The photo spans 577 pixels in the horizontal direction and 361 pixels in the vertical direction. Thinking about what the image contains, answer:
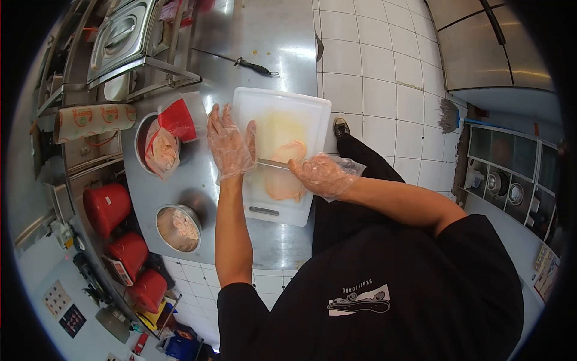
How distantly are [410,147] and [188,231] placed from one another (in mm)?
1606

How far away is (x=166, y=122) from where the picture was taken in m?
0.315

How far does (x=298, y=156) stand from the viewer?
459 millimetres

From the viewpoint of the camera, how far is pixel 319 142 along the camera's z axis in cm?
45.5

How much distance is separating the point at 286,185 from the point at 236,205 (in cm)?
15.0

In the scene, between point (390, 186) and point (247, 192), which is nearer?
point (390, 186)

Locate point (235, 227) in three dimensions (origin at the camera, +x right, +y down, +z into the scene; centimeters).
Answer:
(-11.2, 9.1, 37.5)

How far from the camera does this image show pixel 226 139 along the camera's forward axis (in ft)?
1.276

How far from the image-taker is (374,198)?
1.072ft

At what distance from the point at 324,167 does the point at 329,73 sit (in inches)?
43.54

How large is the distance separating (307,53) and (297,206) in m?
0.416

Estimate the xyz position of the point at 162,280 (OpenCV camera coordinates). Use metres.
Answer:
(-1.548, 1.183, 1.651)

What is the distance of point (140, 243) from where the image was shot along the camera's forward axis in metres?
1.485

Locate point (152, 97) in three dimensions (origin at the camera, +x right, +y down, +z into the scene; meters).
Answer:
(-0.458, -0.292, 0.443)

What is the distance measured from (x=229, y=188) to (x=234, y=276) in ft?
0.634

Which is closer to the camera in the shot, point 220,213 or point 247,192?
point 220,213

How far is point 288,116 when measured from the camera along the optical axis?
421 mm

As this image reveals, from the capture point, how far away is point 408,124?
1.222m

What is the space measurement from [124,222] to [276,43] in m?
2.241

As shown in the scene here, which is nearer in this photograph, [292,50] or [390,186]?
[390,186]

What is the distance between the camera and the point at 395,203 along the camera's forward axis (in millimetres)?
298
